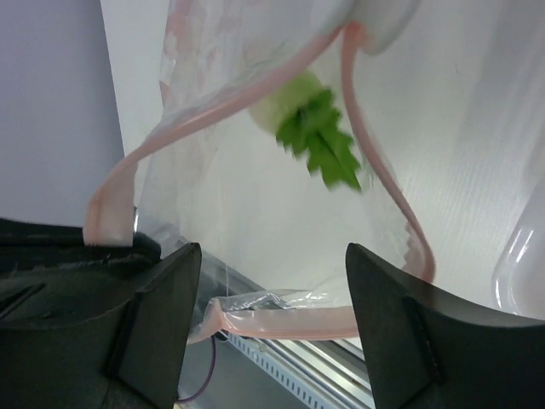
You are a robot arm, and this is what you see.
Which object lies further away from the lens, the point at column 94, row 381 or the point at column 519, row 82?
the point at column 519, row 82
Which lies at a shorter distance from the camera: the point at column 447, row 124 or the point at column 132, row 385?
the point at column 132, row 385
How far does the camera sit from the point at column 215, row 143?
~453 mm
How far off is the point at column 215, row 143 from the point at column 447, row 124?
~291 mm
From the camera, how far is the point at column 85, row 381?
~61 mm
Could you estimate how far the point at column 393, row 124 is from the camera?
~290 mm
Taking depth into account, what's the distance between the point at column 519, row 82 and the point at column 393, row 124?
~92 mm
